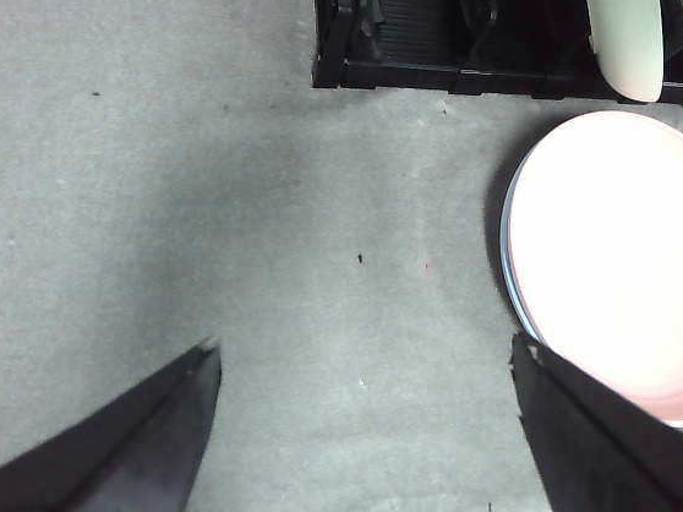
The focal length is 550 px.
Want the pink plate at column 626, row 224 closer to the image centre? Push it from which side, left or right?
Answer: right
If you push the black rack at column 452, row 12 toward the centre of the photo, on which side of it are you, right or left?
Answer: right
